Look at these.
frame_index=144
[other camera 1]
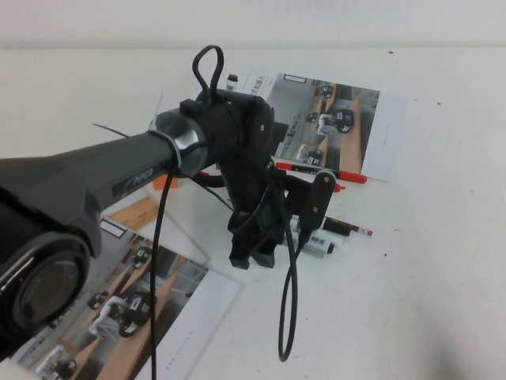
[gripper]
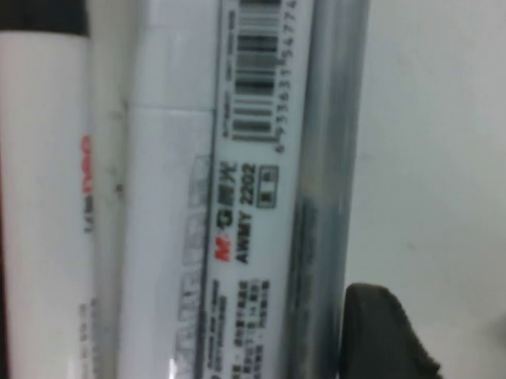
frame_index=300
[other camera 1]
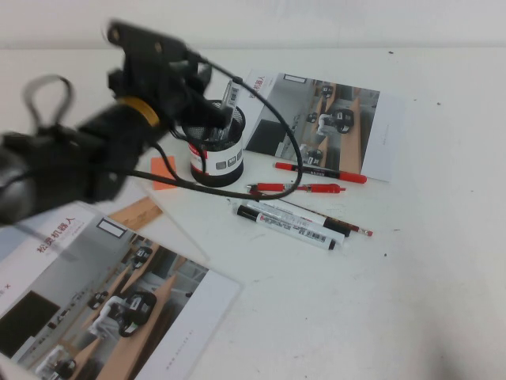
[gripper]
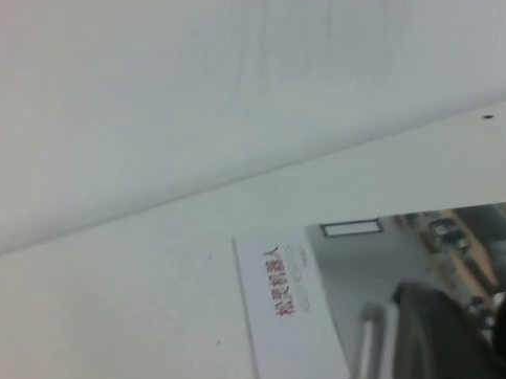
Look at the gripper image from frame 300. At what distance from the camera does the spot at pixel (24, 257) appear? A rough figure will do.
458 mm
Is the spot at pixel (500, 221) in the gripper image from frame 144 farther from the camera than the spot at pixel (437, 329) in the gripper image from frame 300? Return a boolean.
True
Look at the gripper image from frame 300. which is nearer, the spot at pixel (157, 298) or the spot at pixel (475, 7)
The spot at pixel (157, 298)
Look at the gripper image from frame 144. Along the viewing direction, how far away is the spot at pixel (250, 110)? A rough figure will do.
101 mm
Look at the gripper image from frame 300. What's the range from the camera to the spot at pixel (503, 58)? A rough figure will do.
528 mm
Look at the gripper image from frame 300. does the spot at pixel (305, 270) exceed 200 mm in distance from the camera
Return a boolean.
True
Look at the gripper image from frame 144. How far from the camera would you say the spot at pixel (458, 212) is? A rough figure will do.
123 mm
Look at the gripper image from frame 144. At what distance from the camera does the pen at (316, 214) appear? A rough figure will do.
107 mm
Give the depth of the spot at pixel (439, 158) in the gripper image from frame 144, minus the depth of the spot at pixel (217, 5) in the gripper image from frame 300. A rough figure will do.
-279 mm
